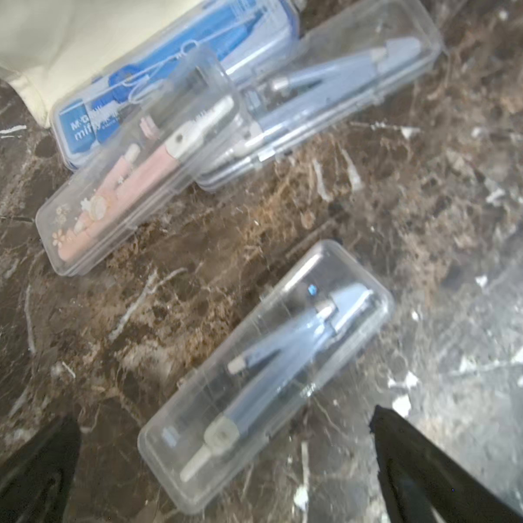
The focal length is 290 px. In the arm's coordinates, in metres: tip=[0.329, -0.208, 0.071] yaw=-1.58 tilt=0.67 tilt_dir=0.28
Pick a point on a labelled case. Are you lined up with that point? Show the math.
Labelled case: at (309, 327)
Going straight down, the gripper lands at: (249, 388)
Error right in the image ≈ 0.030 m
Error up in the image ≈ 0.028 m
Image right, in the arm's axes = (cos(yaw), sin(yaw)) = (cos(-1.58), sin(-1.58)) = (-0.009, -1.000)
Image up, in the arm's axes = (-sin(yaw), cos(yaw)) = (1.000, -0.009)
Move = error right × image right + error up × image up = 0.030 × (-0.009, -1.000) + 0.028 × (1.000, -0.009) = (0.028, -0.030) m
Goal = tip + move = (0.329, -0.208) + (0.028, -0.030) = (0.357, -0.238) m
Distance to move = √(0.028² + (-0.030)²) = 0.041 m
Lined up (within 0.02 m)? 0.041 ≥ 0.02, so no
